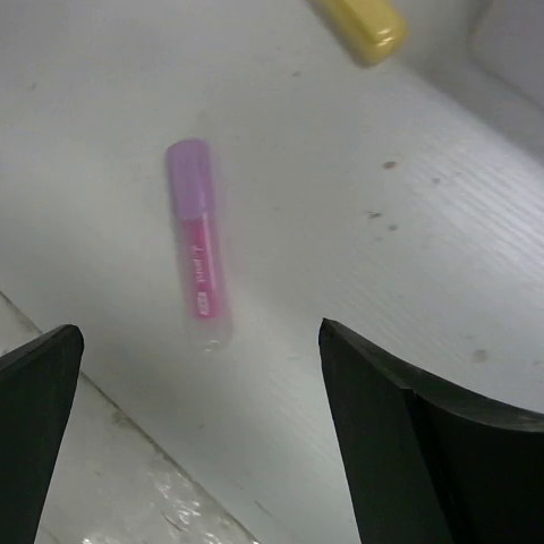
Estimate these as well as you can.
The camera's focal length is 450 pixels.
Input: Estimate how far from the lens the yellow highlighter is.
Output: Close to 8.6 inches.
Input: The yellow highlighter right of the gripper? Answer yes or no.
Output: yes
